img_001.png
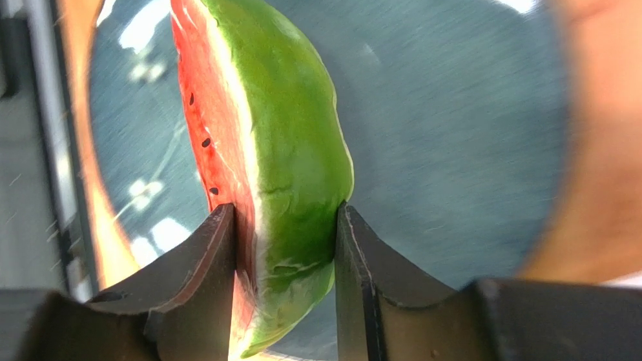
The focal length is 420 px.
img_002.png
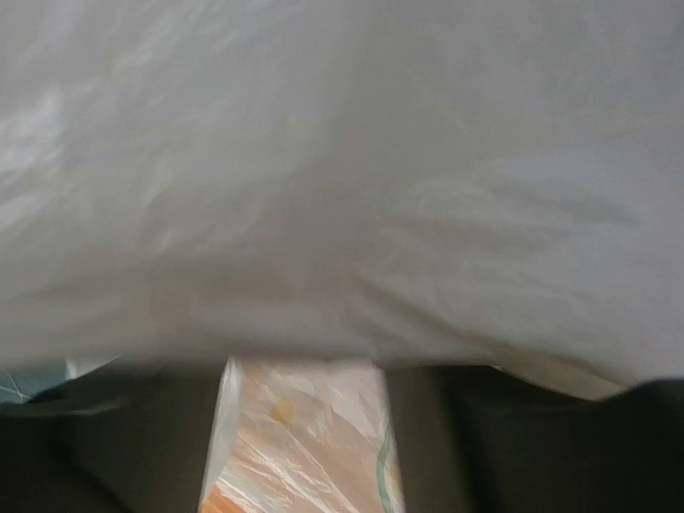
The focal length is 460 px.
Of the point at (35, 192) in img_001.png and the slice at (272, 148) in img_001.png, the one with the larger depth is the point at (35, 192) in img_001.png.
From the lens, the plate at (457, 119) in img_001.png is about 6.3 in away.
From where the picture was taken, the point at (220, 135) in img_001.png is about 5.5 in away.
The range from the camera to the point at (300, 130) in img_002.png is 6.6 in.
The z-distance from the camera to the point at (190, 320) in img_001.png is 2.8 in.
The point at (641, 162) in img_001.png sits 6.2 in from the camera.
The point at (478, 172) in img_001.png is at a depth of 6.3 in.
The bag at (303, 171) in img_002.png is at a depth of 6.5 in.
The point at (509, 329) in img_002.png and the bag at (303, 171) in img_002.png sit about 3.5 in from each other.
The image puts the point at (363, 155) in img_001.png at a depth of 7.1 in.
